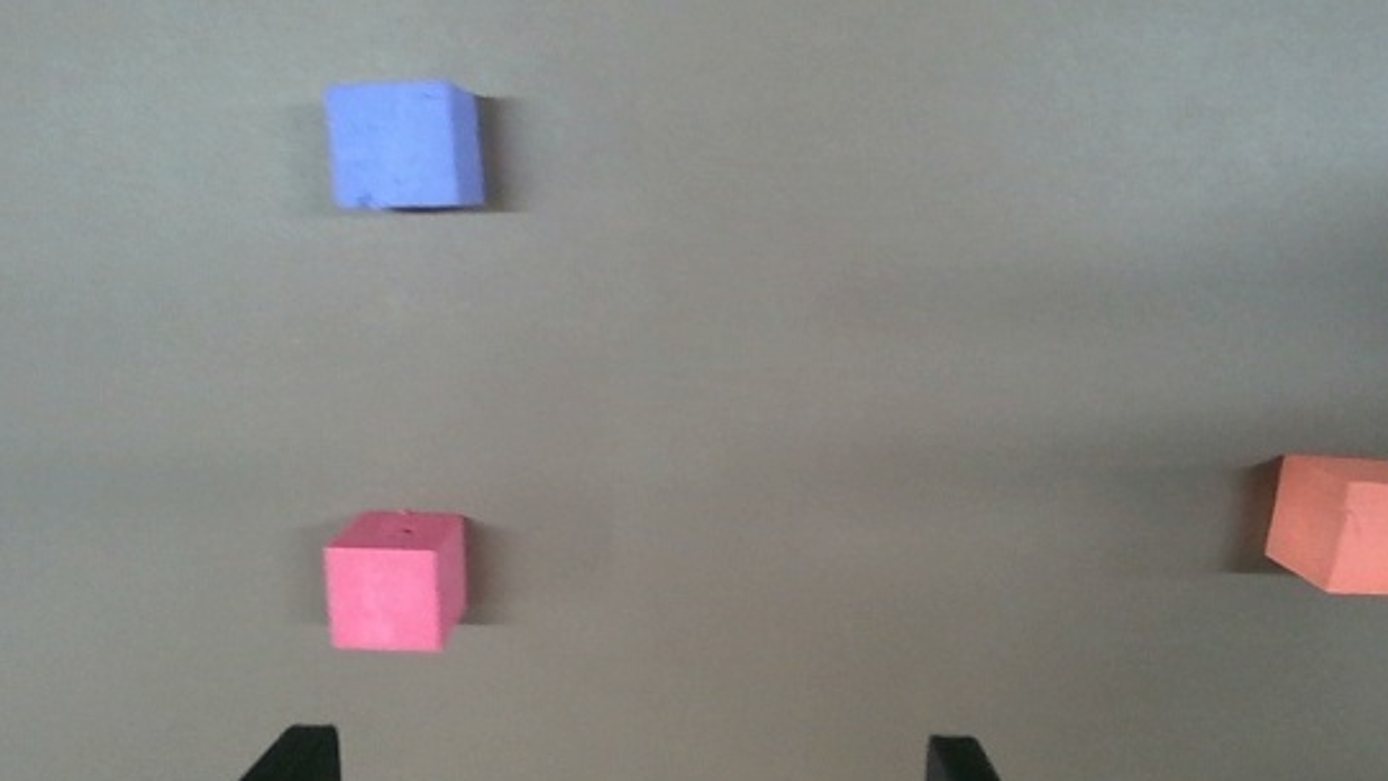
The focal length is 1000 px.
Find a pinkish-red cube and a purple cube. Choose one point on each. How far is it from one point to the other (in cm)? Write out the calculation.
Pinkish-red cube: pixel (398, 579), depth ~ 53.3 cm
Purple cube: pixel (405, 144), depth ~ 48.3 cm
Difference across the image ~ 22.1 cm
Depth difference = 53.3 - 48.3 = 5.0 cm
Total distance = sqrt(difference across the image**2 + depth difference**2) = sqrt(22.1**2 + 5.0**2) = 22.7 cm
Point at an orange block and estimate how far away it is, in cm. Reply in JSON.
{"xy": [1361, 526], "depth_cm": 51.8}
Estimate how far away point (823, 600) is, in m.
0.594
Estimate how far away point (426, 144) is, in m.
0.483
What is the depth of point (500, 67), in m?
0.530
